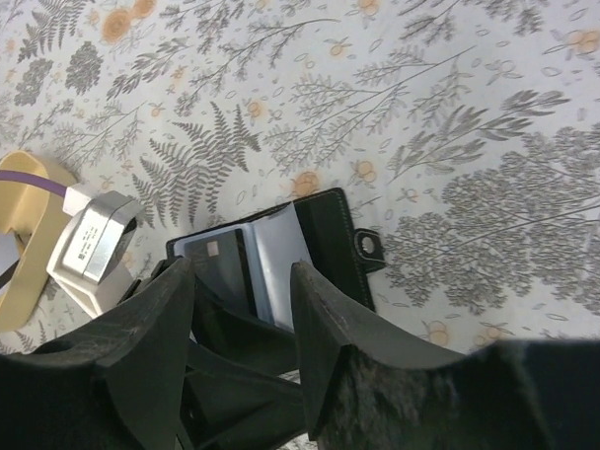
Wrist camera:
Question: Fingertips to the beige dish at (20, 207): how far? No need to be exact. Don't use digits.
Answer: sixteen inches

